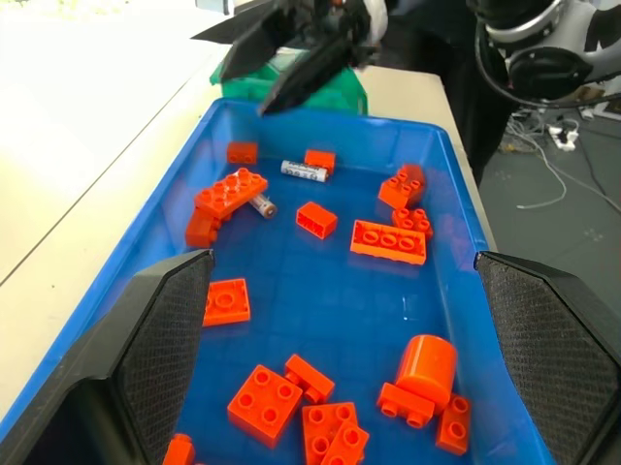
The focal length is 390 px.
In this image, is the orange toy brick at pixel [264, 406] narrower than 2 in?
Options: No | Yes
Yes
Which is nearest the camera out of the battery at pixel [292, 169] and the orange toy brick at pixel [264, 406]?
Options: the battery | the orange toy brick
the orange toy brick
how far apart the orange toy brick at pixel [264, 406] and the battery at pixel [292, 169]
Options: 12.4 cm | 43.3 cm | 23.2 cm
23.2 cm
